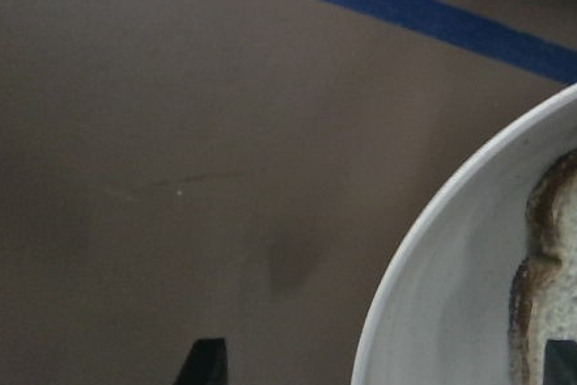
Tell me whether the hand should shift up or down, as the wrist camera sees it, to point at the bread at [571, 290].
up
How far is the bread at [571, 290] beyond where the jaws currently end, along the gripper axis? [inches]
0.5
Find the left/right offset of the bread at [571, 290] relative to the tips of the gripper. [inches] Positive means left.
-2.1
